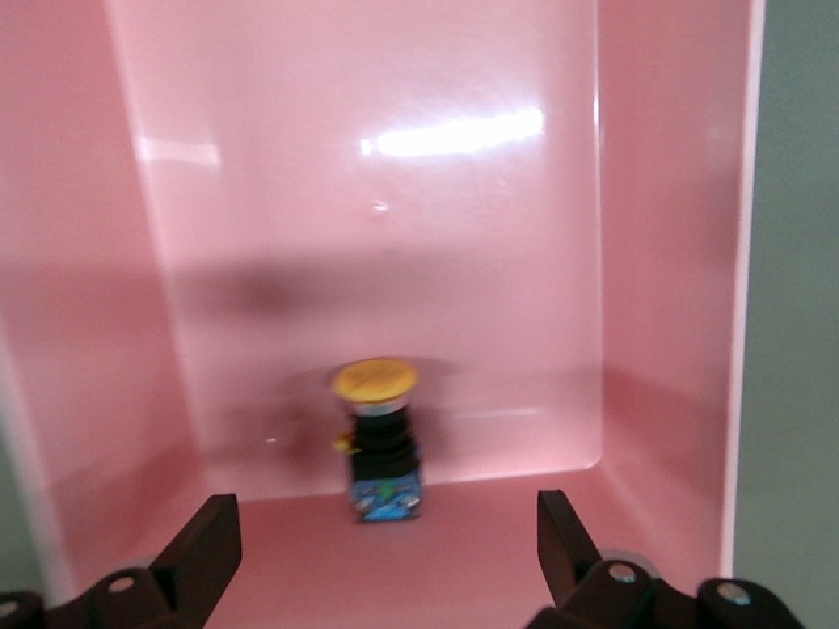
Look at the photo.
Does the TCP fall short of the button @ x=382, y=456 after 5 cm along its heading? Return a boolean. True
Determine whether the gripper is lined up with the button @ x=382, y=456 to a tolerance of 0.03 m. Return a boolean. True
